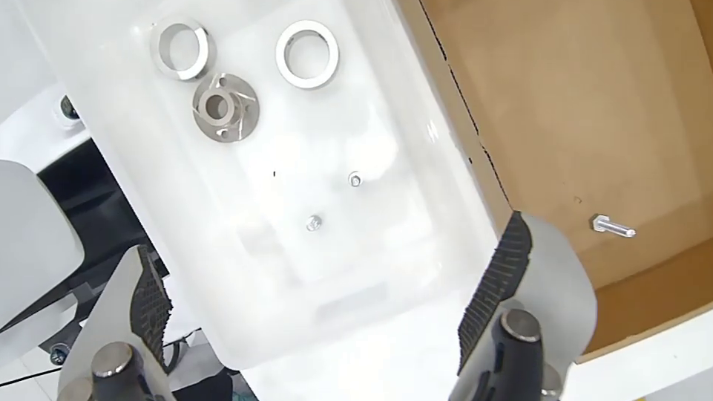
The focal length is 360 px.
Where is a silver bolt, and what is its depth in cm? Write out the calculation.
Location: (613, 226)
Edge pixels: (589, 220), (635, 232)
Apparent span = √((635 − 589)² + (232 − 220)²) = 48 px
Real span ≈ 3.5 cm
Depth = focal length × real span / apparent span = 360 × 3.5 / 48 = 26.2 cm
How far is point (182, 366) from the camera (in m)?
1.122
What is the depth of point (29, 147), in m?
0.699
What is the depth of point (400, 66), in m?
0.280
